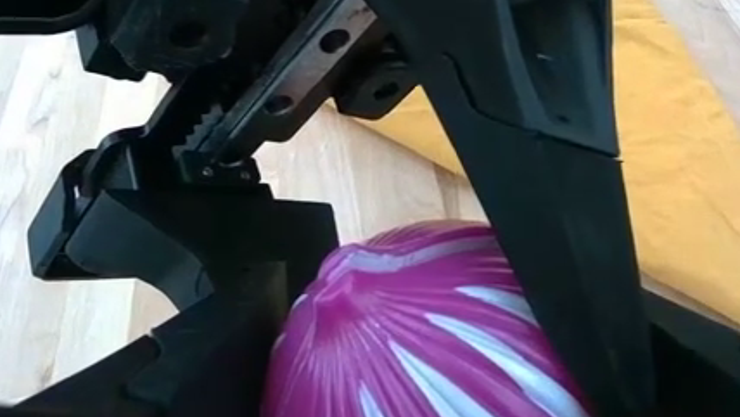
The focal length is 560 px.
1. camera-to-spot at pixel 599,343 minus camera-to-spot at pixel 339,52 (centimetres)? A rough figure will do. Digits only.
-5
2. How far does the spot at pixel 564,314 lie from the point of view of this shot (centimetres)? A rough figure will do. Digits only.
7
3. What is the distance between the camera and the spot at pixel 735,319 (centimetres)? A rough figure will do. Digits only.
23
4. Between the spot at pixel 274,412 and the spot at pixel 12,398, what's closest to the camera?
spot at pixel 274,412
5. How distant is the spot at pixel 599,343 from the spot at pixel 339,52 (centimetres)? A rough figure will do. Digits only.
8
